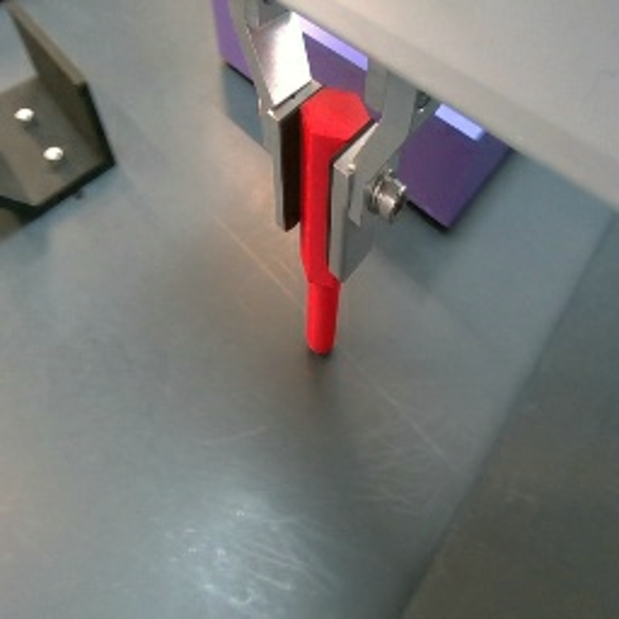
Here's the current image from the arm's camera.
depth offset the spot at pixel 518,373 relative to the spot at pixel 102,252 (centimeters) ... -3.8
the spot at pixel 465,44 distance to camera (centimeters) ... 6.3
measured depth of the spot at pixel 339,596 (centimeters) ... 15.2
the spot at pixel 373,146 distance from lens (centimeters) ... 10.6
